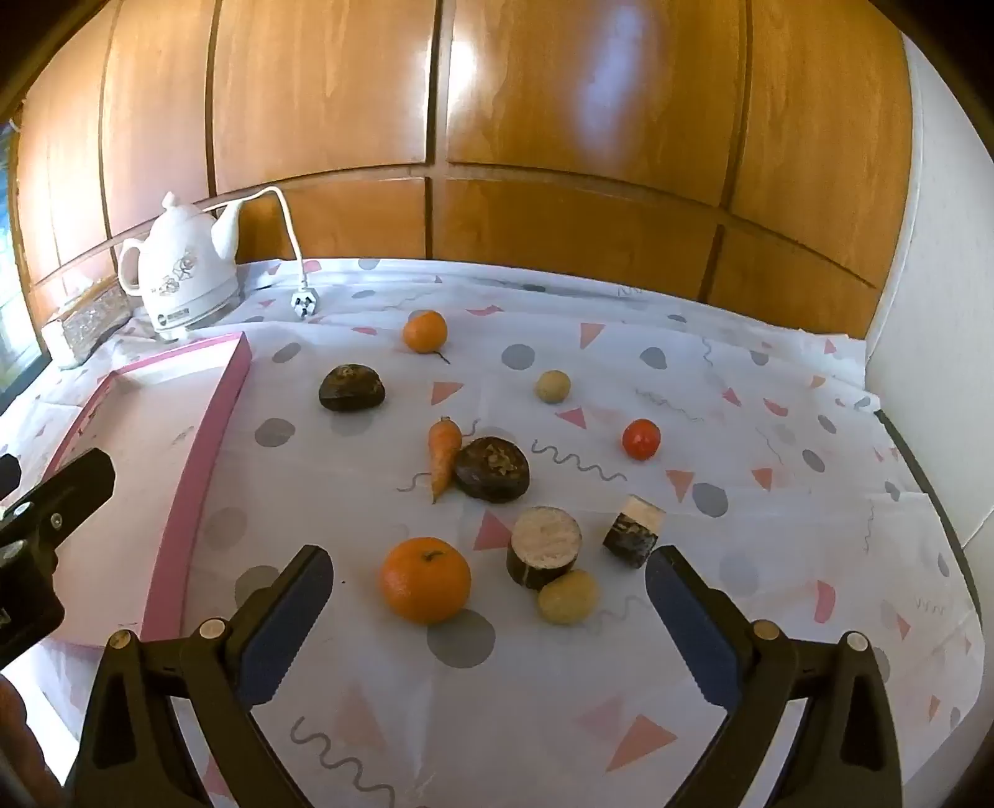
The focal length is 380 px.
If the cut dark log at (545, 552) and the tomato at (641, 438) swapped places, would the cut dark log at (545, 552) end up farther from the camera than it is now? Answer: Yes
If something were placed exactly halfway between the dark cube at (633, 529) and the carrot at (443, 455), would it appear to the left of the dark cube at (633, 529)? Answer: Yes
